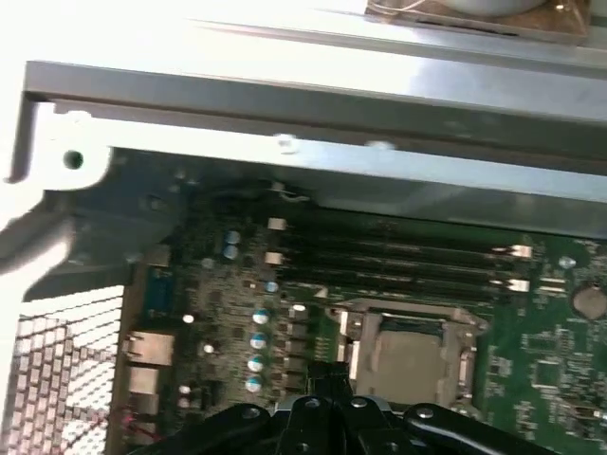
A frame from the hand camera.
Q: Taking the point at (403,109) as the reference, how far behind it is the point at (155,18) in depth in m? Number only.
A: 0.176
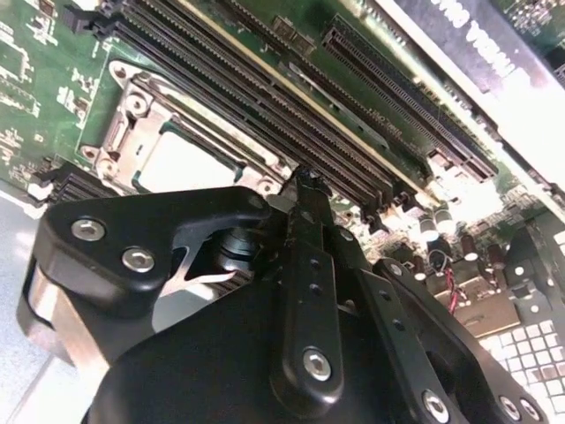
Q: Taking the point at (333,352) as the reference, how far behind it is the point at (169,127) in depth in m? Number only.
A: 0.091
